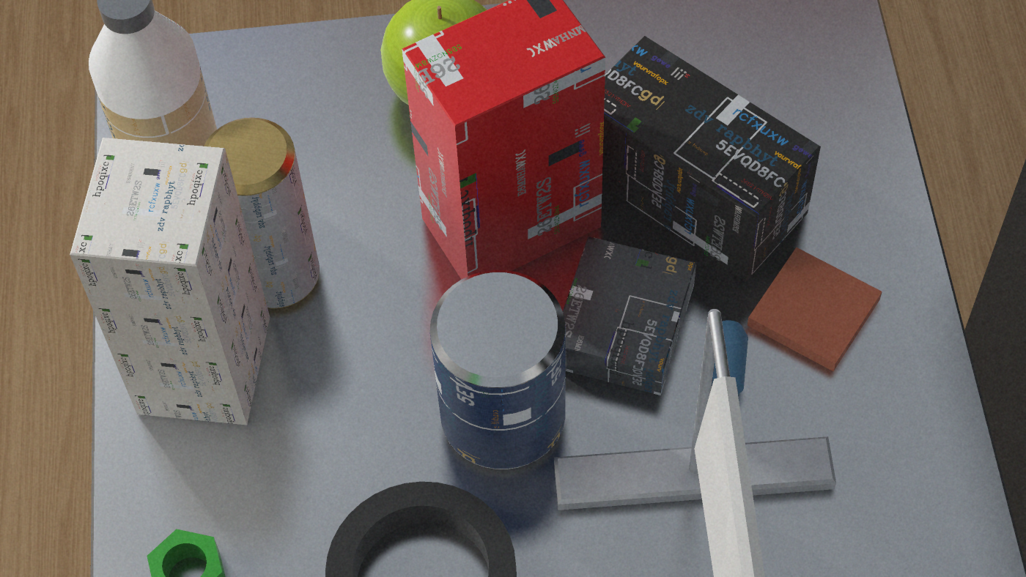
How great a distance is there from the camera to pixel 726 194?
3.717ft

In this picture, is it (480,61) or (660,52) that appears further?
(660,52)

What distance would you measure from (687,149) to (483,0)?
45.61 inches

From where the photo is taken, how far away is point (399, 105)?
4.147ft

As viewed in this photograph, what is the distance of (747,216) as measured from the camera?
113.0 cm

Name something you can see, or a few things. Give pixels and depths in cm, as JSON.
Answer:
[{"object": "tile", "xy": [814, 308], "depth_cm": 116.6}, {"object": "box", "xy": [626, 314], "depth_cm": 114.6}]

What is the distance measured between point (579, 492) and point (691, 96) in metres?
0.252

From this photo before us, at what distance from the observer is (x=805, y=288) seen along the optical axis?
1.173m

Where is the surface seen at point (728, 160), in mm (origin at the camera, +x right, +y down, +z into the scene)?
(128, -76, 1145)

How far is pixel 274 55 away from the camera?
1.288m

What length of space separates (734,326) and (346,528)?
260 mm

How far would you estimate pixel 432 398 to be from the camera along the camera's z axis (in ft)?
3.781

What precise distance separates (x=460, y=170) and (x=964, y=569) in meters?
0.362

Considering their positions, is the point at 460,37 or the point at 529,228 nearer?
the point at 460,37

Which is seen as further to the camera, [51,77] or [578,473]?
[51,77]

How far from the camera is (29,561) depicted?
192.0 cm

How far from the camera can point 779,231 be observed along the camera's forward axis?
3.883ft

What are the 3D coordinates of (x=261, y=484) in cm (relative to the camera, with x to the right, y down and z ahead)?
(-14.6, 11.4, 112.6)
